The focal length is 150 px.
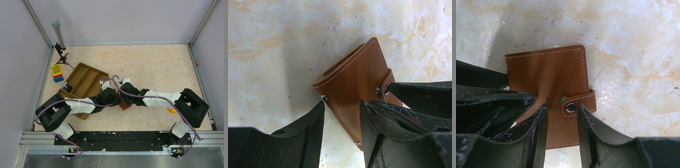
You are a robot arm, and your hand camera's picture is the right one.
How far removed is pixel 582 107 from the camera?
12.7 cm

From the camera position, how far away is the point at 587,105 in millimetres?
148

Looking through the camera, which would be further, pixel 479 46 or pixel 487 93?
pixel 479 46

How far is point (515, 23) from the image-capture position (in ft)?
0.498

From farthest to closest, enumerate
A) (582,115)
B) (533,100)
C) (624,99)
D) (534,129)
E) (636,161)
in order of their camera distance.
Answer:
(624,99) > (533,100) > (582,115) > (534,129) > (636,161)

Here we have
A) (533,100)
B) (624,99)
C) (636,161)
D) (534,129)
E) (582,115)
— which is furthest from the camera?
(624,99)

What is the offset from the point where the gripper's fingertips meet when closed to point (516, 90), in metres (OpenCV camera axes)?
(-0.047, -0.015, 0.001)

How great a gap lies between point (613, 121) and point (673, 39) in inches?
4.07

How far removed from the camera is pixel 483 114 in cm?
9.8

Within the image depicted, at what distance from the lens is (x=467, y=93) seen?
0.263 feet

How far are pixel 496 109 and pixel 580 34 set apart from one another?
103 millimetres

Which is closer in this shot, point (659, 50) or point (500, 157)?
point (500, 157)

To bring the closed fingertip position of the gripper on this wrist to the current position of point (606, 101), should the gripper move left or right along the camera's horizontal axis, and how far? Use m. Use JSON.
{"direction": "right", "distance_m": 0.048}

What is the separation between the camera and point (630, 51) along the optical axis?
0.153 meters

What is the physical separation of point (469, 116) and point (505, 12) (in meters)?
0.110

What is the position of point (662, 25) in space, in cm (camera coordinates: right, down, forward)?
(9.2, -5.7, 14.7)

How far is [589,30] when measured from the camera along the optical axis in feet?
0.495

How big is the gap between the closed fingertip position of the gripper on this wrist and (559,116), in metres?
0.013

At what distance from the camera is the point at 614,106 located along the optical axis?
16.6cm

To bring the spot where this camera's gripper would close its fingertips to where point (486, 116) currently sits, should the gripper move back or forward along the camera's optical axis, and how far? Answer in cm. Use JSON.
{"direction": "back", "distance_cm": 4.8}

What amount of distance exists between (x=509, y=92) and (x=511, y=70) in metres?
0.040

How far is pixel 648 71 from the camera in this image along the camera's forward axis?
157 millimetres

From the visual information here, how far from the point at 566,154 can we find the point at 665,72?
0.143 meters

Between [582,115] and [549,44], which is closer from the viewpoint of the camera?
[582,115]

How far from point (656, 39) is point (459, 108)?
173mm

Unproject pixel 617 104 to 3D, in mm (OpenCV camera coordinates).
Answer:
(54, 23, 165)

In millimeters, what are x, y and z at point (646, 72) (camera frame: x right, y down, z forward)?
(81, -12, 157)
